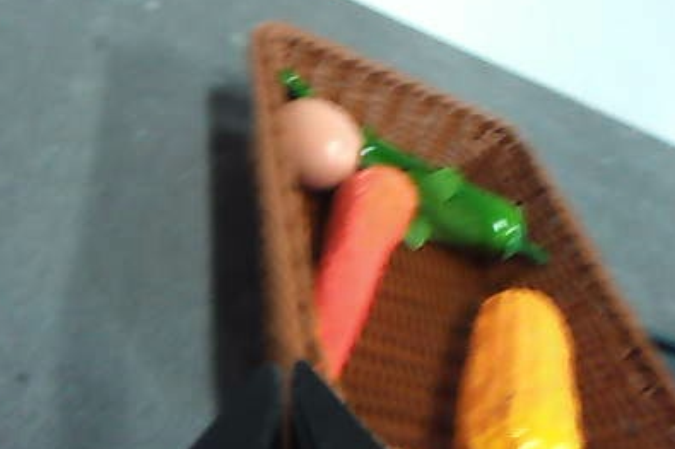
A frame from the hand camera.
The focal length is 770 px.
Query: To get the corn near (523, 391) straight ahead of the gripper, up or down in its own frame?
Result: Down
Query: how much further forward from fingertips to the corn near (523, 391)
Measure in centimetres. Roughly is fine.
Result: 15 centimetres
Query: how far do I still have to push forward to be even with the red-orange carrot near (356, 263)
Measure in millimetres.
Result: 198 millimetres
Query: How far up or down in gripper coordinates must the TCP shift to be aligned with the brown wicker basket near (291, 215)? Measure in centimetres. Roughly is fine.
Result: 4 centimetres down
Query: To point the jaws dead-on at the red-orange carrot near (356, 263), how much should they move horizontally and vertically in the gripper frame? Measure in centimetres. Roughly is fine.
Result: 3 centimetres to the right, then 7 centimetres down
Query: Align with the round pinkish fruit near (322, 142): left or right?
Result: Right
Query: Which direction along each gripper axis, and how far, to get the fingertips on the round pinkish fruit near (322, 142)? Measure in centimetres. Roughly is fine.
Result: 2 centimetres to the right, then 4 centimetres down, then 28 centimetres forward
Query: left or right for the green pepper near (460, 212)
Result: Right
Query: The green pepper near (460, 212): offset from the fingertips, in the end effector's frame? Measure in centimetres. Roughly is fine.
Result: 9 centimetres to the right, then 8 centimetres down, then 28 centimetres forward
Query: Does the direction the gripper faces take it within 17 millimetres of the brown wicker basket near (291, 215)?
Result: No
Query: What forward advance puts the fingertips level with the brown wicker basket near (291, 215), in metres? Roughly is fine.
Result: 0.17 metres
